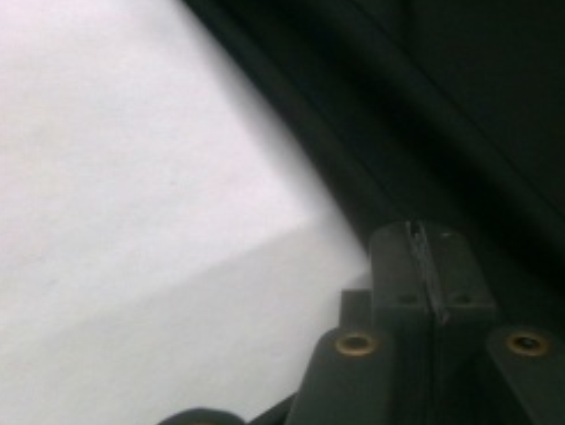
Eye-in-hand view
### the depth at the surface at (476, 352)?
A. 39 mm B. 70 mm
B

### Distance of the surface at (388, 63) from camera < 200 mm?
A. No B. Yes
B

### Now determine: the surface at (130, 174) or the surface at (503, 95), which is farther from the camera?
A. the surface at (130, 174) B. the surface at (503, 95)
B

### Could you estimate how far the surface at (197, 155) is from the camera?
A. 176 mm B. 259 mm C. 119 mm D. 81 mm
C

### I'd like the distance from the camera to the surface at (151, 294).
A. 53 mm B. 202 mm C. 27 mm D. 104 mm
D

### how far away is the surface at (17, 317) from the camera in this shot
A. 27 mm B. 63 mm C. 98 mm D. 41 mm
C

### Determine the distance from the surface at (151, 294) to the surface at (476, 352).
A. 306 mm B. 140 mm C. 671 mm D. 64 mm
D

